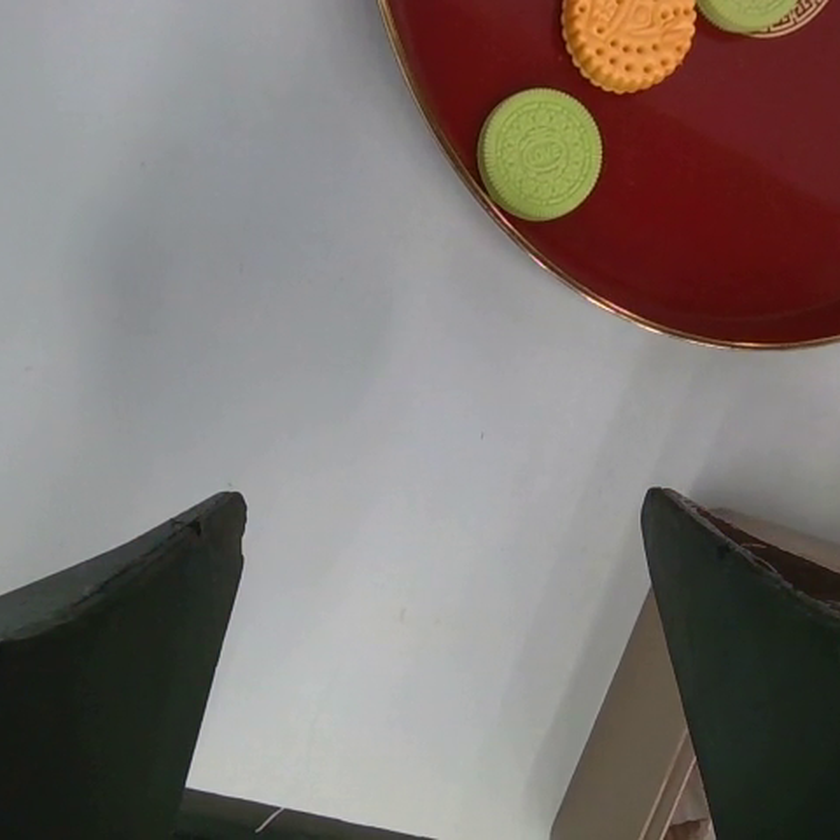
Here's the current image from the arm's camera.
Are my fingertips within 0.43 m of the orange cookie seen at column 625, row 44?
yep
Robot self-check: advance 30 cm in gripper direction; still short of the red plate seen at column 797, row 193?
nope
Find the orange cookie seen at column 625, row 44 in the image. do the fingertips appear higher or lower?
lower
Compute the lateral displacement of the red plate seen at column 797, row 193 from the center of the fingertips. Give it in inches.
right by 5.5 in
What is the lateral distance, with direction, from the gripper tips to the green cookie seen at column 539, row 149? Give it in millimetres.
right by 34 mm
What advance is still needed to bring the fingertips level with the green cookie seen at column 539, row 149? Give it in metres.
0.146 m
